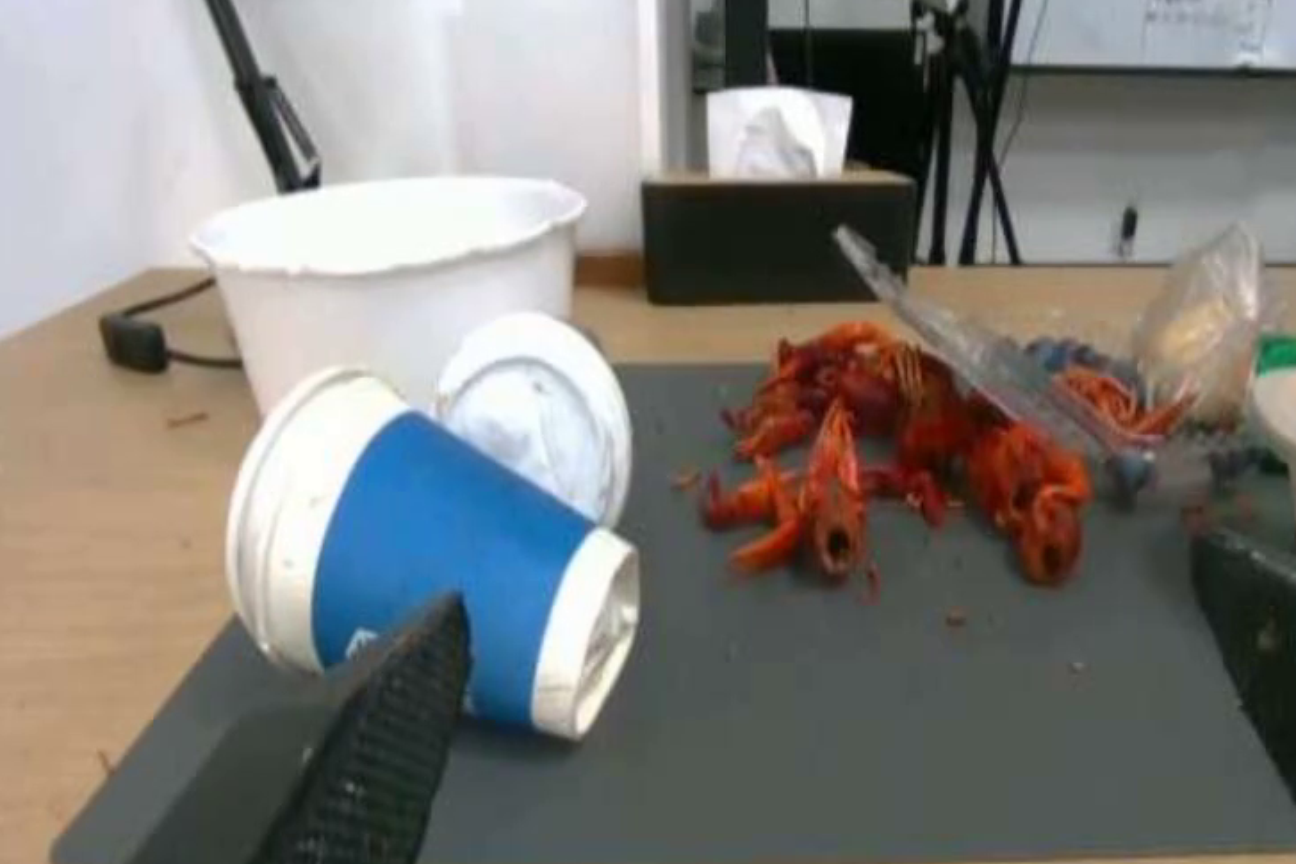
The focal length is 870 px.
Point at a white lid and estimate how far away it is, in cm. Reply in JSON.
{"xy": [530, 392], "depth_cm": 35.8}
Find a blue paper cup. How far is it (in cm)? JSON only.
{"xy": [362, 512], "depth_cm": 29.4}
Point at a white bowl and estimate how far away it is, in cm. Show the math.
Position in the image: (369, 277)
Opposite edges: (225, 299), (571, 288)
Size in pixels = √((571 - 225)² + (299 - 288)²) = 346 px
Physical size ≈ 18.3 cm
Distance = focal length · physical size / size in pixels = 870 · 18.3 / 346 = 46.0 cm
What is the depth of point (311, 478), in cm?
29.5
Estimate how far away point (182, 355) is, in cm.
60.7
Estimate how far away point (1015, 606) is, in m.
0.379
